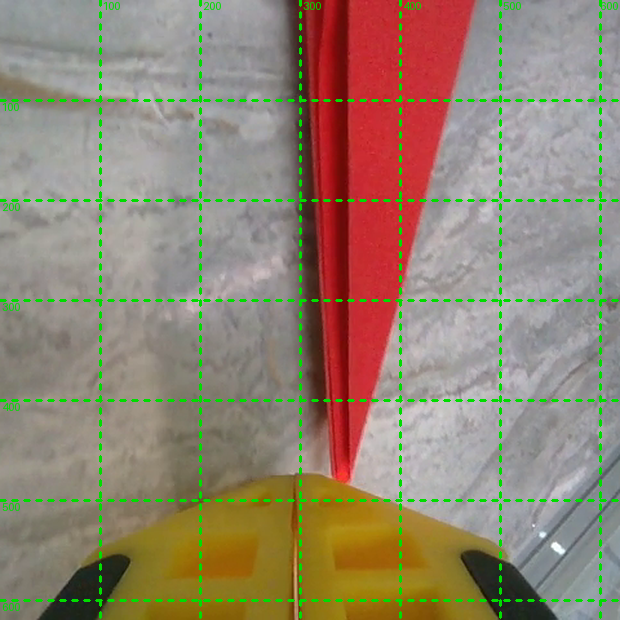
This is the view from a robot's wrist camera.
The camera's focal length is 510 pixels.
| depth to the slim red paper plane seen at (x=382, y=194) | 82 millimetres. |
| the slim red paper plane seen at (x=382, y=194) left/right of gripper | Right. |
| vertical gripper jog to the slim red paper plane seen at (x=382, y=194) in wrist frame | Up: 53 millimetres. |
